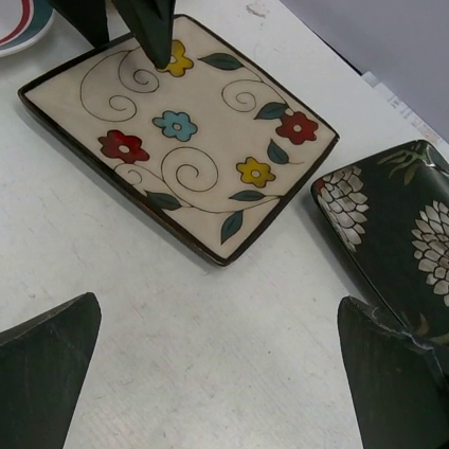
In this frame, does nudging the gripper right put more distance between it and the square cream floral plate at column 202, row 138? Yes.
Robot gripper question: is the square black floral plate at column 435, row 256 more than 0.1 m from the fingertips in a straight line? Yes.
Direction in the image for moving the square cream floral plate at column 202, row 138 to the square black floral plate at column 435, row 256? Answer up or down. down
